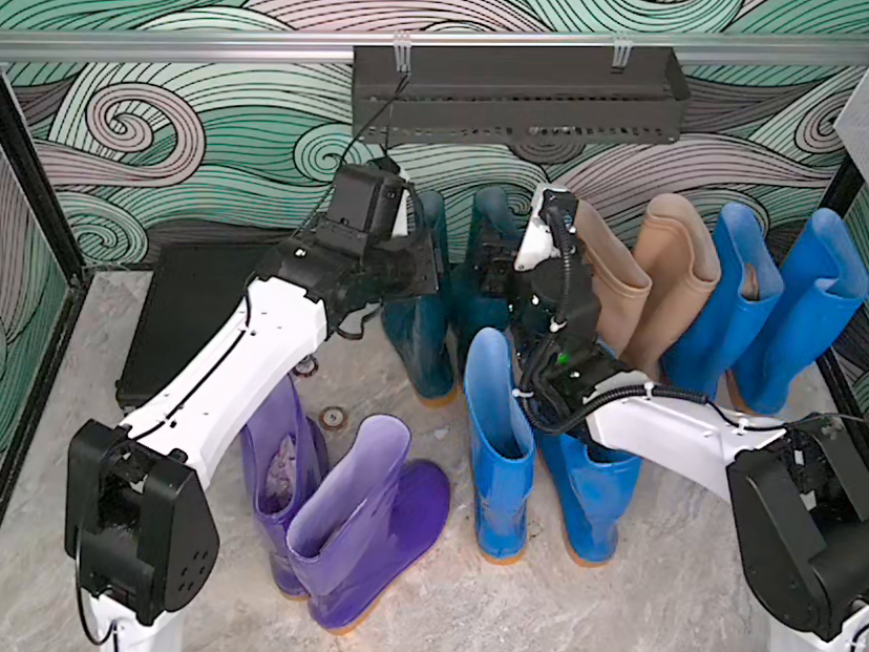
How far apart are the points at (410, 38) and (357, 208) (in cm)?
40.4
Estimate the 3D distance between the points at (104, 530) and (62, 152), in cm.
76.2
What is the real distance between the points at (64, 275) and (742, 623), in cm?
110.0
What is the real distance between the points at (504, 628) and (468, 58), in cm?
68.7
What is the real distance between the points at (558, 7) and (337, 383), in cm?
57.5
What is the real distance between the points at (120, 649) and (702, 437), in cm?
46.5
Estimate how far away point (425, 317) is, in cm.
90.0
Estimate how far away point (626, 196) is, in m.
1.183
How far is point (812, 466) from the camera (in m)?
0.561
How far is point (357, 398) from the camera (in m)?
1.074
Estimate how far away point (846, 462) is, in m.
0.533
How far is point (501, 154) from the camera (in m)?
1.152
